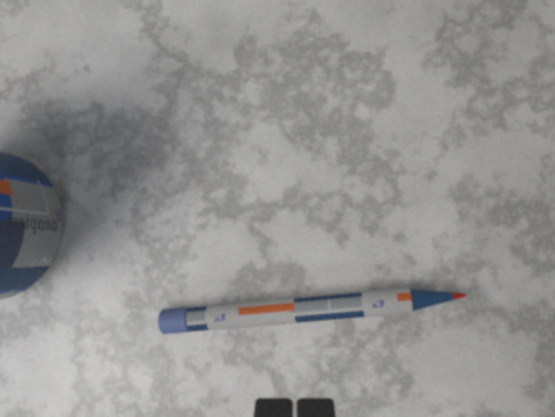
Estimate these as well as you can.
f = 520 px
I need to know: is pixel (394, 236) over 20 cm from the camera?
Yes
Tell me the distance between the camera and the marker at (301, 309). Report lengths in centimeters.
23.1 cm from the camera.
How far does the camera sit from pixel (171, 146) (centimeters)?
Estimated at 25.8 cm.
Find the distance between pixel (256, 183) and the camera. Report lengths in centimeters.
The depth is 25.0 cm.
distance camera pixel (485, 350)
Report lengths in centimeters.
22.9 cm from the camera.
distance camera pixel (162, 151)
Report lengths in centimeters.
It's 25.9 cm away.
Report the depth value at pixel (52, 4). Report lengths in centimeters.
Somewhere near 27.4 cm.
